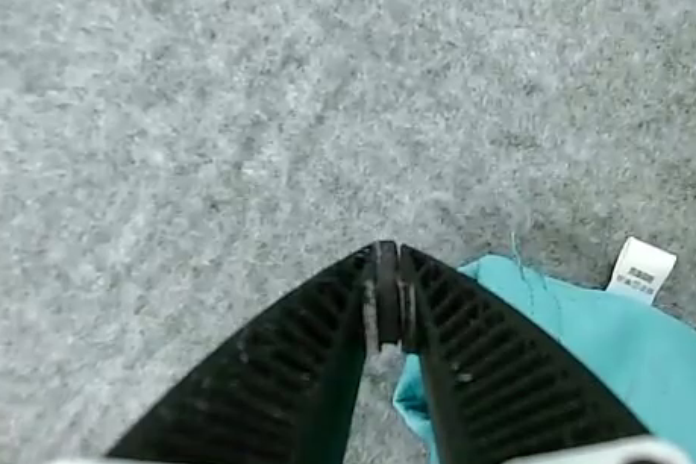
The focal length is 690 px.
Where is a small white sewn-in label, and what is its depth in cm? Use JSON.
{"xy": [640, 269], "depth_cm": 17.1}
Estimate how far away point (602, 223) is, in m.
0.170
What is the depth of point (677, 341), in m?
0.159
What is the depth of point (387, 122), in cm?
16.3
